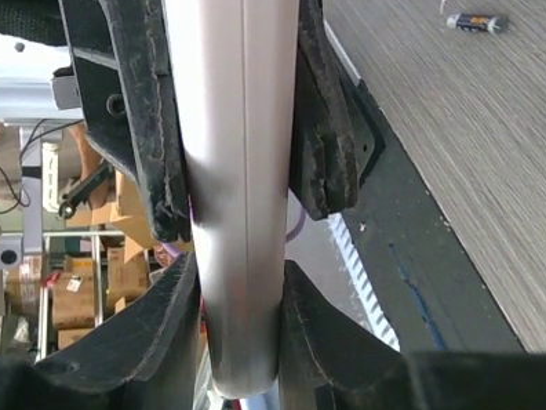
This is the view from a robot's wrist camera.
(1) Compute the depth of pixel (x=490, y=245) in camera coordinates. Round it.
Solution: About 0.31 meters.
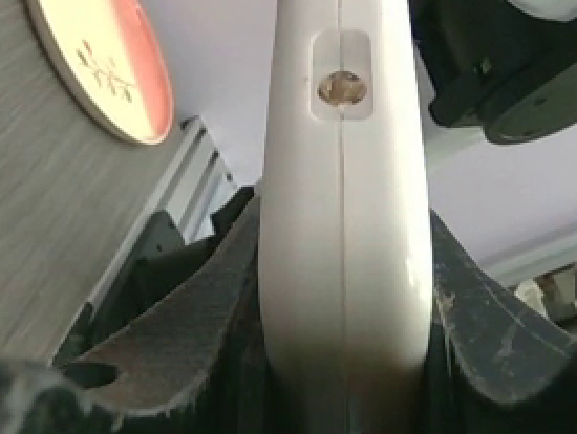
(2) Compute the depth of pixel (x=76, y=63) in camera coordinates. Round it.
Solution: About 0.63 meters.
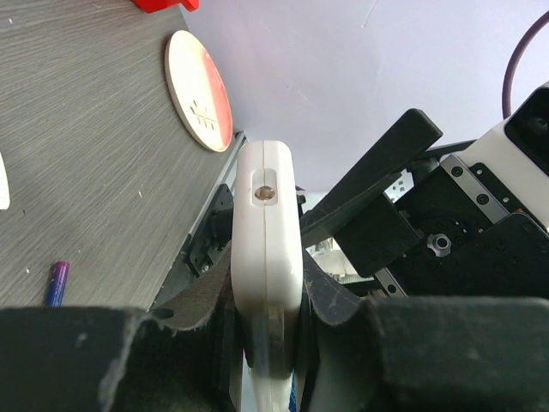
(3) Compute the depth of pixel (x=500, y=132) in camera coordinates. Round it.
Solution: About 0.18 meters.
